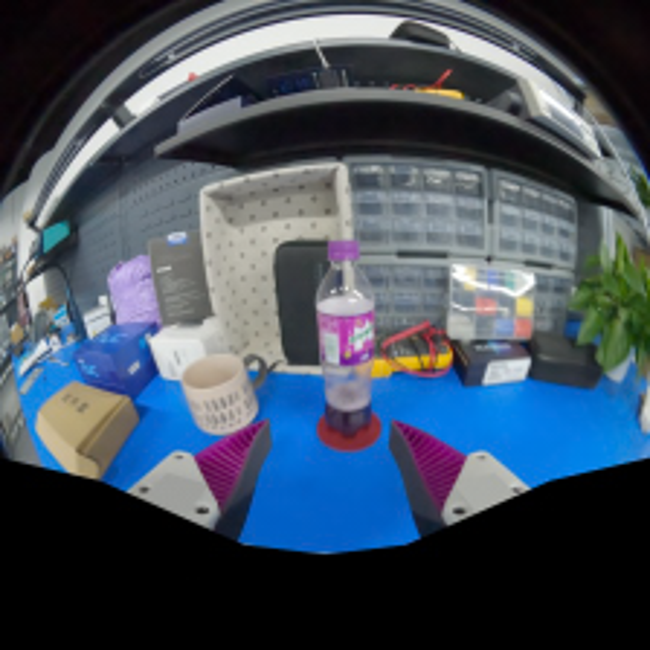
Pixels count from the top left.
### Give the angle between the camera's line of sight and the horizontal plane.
Around 24 degrees

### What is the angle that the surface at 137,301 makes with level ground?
Around 83 degrees

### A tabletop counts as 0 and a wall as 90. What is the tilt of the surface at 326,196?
Around 89 degrees

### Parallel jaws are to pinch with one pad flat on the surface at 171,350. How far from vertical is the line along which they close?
Around 88 degrees

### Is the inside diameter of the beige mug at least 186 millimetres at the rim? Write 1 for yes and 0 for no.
0

